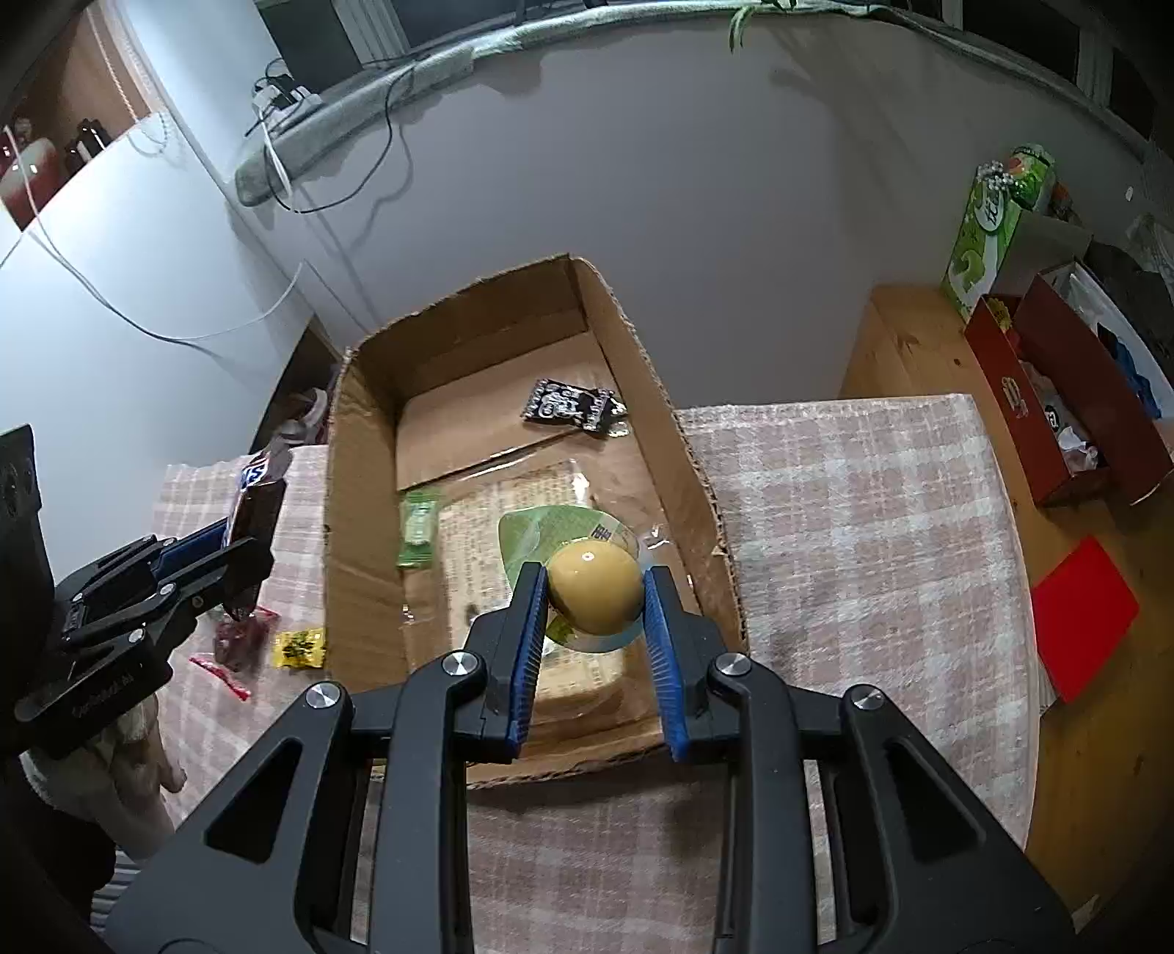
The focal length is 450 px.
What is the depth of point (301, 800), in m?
0.040
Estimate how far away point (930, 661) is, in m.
0.158
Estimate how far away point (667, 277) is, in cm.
62.9
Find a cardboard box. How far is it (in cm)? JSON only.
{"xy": [430, 398], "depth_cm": 30.4}
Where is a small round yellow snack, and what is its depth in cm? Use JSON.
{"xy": [596, 584], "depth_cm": 11.1}
